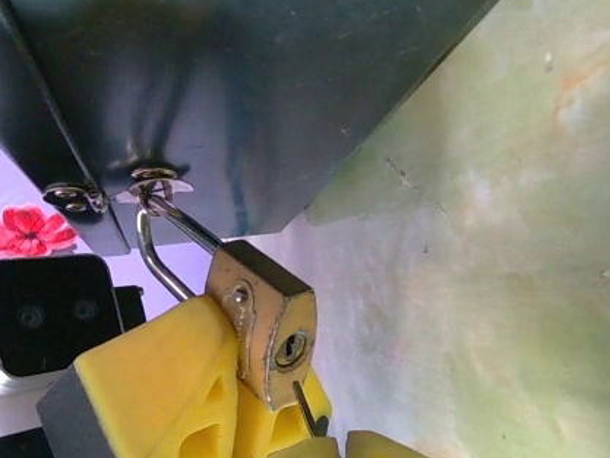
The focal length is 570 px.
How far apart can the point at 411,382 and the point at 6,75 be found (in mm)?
131

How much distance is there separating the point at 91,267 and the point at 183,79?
0.418 feet

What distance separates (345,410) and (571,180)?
18.0 cm

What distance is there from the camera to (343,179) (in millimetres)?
204

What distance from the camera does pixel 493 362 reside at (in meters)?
0.122

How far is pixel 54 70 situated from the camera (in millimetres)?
99

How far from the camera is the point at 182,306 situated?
133mm

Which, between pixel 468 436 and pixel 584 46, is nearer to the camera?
pixel 584 46

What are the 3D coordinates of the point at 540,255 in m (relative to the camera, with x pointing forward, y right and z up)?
(0.101, 0.043, -0.005)

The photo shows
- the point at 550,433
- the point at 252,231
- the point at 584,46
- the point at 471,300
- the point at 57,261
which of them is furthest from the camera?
the point at 252,231

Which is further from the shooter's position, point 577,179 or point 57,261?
point 57,261

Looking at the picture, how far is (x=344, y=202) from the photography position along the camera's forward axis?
0.206 m

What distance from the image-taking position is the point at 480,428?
132mm

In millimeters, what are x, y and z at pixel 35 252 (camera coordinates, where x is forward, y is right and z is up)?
(714, -331, -29)

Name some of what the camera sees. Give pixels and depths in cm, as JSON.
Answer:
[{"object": "keyhole", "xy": [290, 351], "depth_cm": 12.3}, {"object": "key", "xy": [305, 404], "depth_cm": 13.8}, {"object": "padlock", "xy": [266, 313], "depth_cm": 11.8}]

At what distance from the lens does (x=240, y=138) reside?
142 millimetres

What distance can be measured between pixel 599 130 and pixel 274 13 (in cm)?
5.4

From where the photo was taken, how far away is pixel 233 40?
0.322 ft
